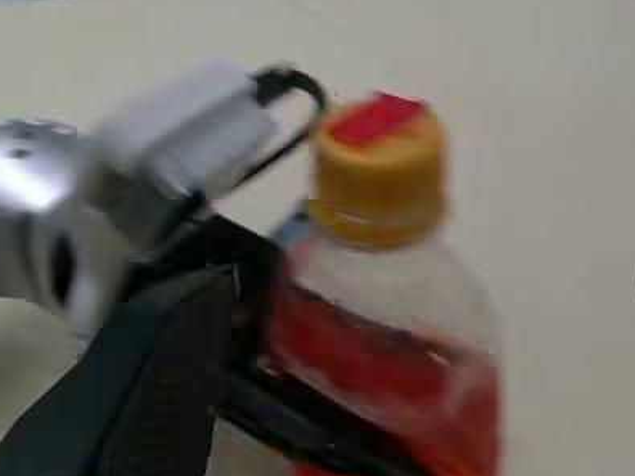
[request] How broad is the cap near (376, 185), in cm? Use a full sentence.
[reply] The span of the cap near (376, 185) from edge to edge is 2.8 centimeters.
